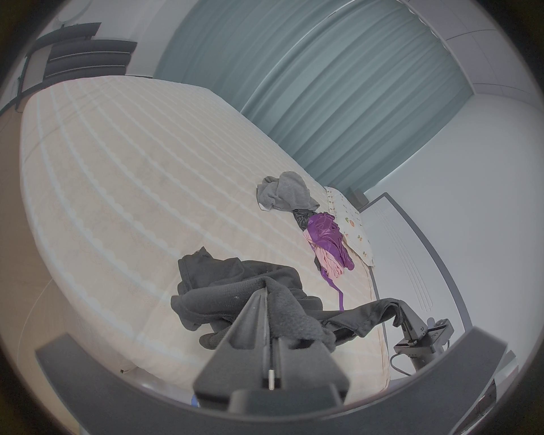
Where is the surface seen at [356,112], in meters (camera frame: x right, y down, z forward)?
(0.840, -1.053, 1.136)

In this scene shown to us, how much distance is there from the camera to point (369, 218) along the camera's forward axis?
1202mm

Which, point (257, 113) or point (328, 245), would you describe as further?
point (257, 113)

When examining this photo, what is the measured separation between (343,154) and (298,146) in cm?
50.2

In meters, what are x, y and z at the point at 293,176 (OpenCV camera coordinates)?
(0.088, -0.164, 0.563)

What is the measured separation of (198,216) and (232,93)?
1687 mm

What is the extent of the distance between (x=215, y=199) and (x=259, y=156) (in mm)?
478

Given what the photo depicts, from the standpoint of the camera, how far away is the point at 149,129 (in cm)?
34.1

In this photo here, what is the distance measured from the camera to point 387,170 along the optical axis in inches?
53.78

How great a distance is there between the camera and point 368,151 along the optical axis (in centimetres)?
133.1

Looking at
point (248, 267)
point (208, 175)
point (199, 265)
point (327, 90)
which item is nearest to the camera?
point (199, 265)

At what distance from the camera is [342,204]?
1043 mm

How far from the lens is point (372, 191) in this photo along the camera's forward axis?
1450 mm

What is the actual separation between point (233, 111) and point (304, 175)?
31.59 inches

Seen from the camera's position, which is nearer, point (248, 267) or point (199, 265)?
point (199, 265)

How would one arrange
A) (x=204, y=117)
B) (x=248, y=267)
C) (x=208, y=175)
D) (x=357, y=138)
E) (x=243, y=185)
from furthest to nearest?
1. (x=357, y=138)
2. (x=204, y=117)
3. (x=243, y=185)
4. (x=208, y=175)
5. (x=248, y=267)

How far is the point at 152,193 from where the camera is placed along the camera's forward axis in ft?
0.859

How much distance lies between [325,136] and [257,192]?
51.17 inches

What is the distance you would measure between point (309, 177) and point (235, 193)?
95.5cm

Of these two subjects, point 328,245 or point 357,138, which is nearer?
point 328,245

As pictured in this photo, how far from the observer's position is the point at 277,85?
1.167 metres

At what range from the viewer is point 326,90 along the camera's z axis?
1094 mm

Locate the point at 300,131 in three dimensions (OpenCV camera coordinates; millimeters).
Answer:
(301, -911, 1393)
